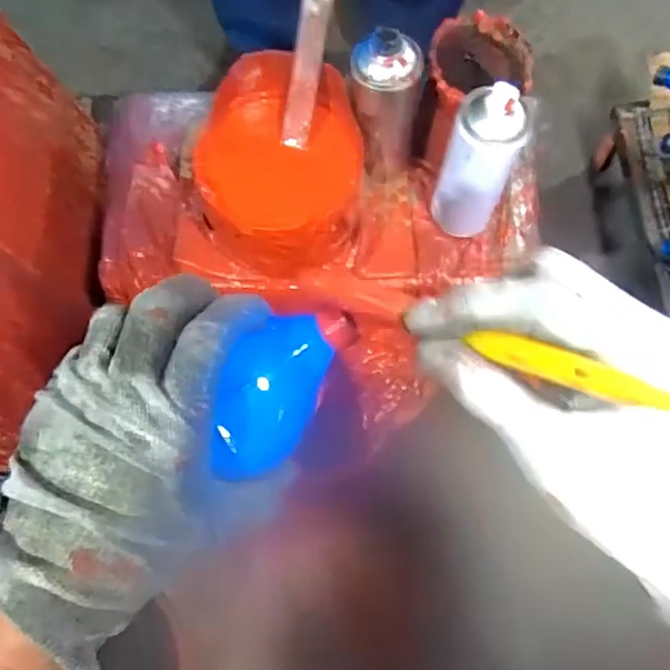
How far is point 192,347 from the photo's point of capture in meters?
0.27

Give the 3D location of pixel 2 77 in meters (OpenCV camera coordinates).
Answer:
(-0.359, -0.279, 0.672)

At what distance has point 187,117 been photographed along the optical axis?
722 mm

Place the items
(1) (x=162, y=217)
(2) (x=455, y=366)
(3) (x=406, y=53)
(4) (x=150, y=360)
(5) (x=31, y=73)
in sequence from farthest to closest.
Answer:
(5) (x=31, y=73) → (1) (x=162, y=217) → (3) (x=406, y=53) → (4) (x=150, y=360) → (2) (x=455, y=366)

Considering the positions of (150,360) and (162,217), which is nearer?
(150,360)

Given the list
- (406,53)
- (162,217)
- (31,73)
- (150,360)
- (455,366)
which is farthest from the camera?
(31,73)

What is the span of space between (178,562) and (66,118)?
685 millimetres

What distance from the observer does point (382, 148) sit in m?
0.65

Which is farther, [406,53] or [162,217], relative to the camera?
[162,217]

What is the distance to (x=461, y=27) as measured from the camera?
634mm

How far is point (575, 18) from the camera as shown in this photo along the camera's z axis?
1.11m

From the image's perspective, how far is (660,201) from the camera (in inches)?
32.54

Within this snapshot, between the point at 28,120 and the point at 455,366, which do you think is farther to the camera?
the point at 28,120

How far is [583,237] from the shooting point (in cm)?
95.8

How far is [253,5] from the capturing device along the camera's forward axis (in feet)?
2.90

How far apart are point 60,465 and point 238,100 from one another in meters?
0.44

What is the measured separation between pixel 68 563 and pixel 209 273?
434 mm

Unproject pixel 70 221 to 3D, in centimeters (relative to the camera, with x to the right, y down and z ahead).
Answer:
(-32.6, -14.0, 77.4)

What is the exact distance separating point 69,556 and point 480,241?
0.53 m

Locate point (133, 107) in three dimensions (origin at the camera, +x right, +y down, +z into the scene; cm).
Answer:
(-23.7, -26.8, 73.6)

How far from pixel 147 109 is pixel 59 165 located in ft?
0.43

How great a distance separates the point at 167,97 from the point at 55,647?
662 mm

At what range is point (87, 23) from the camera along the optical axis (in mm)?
1133
